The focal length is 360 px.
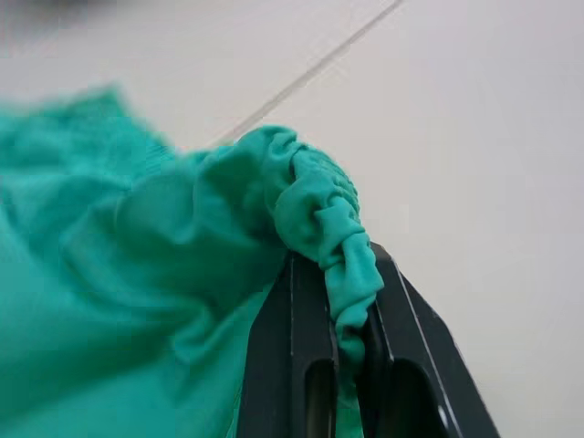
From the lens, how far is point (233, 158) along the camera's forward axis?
0.087 m

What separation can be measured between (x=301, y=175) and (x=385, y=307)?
3.1 cm

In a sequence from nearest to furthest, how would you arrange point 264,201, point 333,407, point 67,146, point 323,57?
point 333,407 → point 264,201 → point 67,146 → point 323,57

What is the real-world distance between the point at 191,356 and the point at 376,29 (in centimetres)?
23.0

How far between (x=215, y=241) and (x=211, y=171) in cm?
1.8

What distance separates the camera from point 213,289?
96 millimetres

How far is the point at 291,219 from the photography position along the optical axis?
74mm

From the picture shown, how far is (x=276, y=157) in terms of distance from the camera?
0.265 ft

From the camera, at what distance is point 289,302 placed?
6.4 cm

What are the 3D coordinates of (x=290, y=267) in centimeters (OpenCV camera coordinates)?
(0.0, 1.0, 7.1)

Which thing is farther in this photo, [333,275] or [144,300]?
[144,300]

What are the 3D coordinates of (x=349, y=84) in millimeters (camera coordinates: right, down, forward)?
(34, -78, 210)

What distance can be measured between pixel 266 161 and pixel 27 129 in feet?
0.485

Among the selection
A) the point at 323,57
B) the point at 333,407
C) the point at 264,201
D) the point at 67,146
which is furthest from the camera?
the point at 323,57

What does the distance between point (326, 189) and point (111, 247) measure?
0.226ft

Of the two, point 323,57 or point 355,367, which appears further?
point 323,57

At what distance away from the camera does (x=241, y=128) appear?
202 mm

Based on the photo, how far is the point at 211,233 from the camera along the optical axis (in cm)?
9.0

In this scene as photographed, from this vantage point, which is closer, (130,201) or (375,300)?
(375,300)

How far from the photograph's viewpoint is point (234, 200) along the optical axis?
90 mm

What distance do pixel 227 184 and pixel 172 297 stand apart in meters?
0.035

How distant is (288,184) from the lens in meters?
0.080

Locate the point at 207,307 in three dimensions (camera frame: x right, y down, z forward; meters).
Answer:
(-0.023, 0.024, 0.098)
